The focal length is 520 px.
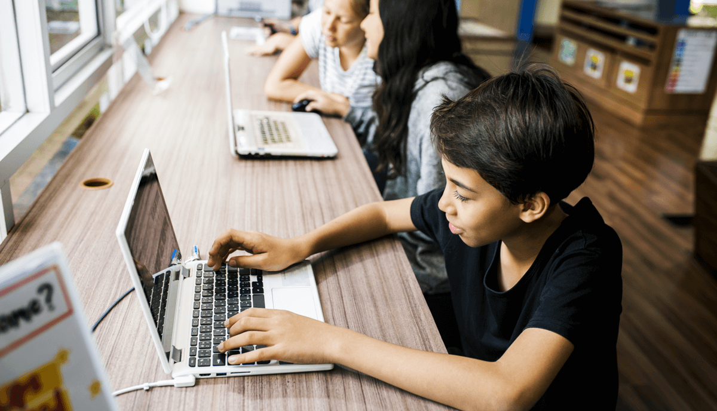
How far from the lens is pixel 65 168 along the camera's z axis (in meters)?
1.18

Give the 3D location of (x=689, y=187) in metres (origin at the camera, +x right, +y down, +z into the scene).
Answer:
(2.01, -0.11, 3.15)

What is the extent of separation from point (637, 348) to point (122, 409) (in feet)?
5.87

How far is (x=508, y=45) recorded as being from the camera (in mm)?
5281

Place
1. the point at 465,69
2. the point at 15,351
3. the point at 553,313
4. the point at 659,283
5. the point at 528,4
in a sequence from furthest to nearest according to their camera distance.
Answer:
the point at 528,4, the point at 659,283, the point at 465,69, the point at 553,313, the point at 15,351

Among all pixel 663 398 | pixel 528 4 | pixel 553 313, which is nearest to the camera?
pixel 553 313

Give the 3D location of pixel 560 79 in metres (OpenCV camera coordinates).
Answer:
(0.32, -0.20, 0.82)

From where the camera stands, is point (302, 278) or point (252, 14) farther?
point (252, 14)

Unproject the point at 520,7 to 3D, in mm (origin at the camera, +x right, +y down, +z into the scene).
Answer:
(1956, -2398, 6289)

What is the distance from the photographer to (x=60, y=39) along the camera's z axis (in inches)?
58.5

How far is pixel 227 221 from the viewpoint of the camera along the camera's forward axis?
1.04 metres

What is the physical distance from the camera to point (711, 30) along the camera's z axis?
3.88 m

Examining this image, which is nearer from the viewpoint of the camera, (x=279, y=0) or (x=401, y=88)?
(x=401, y=88)

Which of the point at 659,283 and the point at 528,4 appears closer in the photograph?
the point at 659,283

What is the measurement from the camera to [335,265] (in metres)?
0.95

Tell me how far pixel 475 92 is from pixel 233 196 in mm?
576

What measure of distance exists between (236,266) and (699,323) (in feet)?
6.28

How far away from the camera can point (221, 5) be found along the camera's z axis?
3066mm

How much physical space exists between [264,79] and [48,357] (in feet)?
5.70

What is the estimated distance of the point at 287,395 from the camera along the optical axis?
66 centimetres

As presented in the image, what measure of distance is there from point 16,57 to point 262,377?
1002 mm

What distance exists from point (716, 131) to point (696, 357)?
2968 mm

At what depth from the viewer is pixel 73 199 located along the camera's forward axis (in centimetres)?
106
